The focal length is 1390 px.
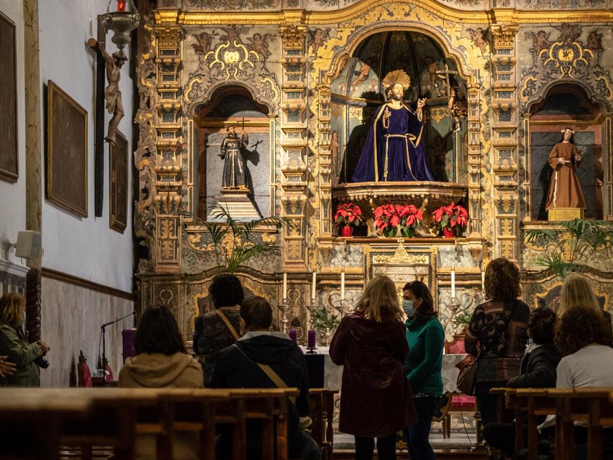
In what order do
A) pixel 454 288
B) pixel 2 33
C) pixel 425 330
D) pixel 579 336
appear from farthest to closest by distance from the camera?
pixel 454 288 > pixel 2 33 > pixel 425 330 > pixel 579 336

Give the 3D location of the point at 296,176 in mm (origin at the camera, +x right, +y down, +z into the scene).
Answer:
(-127, -708, 18487)

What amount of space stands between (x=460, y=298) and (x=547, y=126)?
275cm

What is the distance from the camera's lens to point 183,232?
60.8 feet

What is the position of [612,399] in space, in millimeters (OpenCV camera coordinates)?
(954, 529, 4294)

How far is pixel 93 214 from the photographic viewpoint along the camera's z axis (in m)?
16.0

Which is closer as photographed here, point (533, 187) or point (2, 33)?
point (2, 33)

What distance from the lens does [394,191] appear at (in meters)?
18.4

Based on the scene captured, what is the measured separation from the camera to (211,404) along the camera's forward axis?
5.03 meters

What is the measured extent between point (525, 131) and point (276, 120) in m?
3.37

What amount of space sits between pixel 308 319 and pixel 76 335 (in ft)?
13.3

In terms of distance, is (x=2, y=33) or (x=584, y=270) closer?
(x=2, y=33)

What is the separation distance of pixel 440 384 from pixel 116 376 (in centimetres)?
863

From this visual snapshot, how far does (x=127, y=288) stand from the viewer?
59.4 feet

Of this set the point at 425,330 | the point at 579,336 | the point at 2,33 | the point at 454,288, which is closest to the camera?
the point at 579,336

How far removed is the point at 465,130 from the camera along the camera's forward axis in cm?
1893

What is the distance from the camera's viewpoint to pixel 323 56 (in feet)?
61.1

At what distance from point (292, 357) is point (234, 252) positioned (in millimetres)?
10419

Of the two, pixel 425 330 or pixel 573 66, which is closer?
pixel 425 330

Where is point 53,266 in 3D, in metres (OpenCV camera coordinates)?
(-2.53, 0.37, 14.12)

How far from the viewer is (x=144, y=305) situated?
60.4 feet

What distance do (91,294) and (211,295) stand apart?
302 inches

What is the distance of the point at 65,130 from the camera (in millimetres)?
14598
